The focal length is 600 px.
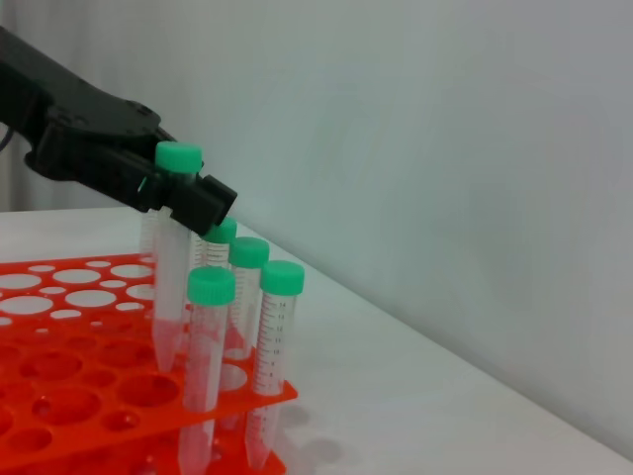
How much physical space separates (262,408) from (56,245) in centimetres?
36.4

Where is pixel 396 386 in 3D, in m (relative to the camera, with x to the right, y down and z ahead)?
(0.053, 0.108, 0.440)

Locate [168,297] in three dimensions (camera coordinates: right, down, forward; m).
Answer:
(-0.081, 0.030, 0.314)

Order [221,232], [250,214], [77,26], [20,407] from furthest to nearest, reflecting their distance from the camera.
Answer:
[77,26]
[250,214]
[221,232]
[20,407]

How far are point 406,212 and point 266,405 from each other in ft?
0.942

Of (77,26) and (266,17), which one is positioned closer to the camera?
(266,17)

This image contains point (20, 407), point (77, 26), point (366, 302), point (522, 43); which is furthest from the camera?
point (77, 26)

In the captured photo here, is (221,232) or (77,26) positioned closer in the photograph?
(221,232)

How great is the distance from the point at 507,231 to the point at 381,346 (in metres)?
0.138

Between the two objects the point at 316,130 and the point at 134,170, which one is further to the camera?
the point at 316,130

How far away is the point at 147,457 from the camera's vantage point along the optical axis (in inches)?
12.13

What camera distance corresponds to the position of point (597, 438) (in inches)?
16.78

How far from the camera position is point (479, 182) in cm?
47.8

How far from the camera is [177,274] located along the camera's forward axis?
0.312m

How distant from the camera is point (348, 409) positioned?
402mm

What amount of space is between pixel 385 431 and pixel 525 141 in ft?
0.757

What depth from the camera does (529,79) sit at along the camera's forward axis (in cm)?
43.3

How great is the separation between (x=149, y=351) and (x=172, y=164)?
0.367 ft

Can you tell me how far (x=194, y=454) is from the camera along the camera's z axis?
29.1 centimetres

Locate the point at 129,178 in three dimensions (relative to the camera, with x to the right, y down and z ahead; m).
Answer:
(-0.089, -0.028, 0.275)

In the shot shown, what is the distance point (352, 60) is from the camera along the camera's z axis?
1.873 feet

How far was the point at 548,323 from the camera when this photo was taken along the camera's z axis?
0.447 m

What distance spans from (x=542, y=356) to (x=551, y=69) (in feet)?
0.686
